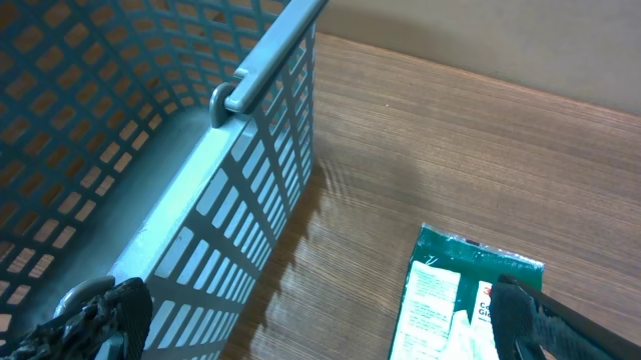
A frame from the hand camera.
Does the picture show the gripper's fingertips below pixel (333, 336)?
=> No.
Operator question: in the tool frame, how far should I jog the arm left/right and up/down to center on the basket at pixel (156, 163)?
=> 224 millimeters left; 99 millimeters down.
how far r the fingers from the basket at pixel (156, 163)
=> 413 millimeters.
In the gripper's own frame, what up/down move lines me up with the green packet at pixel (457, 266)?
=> 171 millimeters down.
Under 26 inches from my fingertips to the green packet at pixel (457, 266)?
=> Yes.
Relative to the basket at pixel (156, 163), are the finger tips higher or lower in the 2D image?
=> Lower.
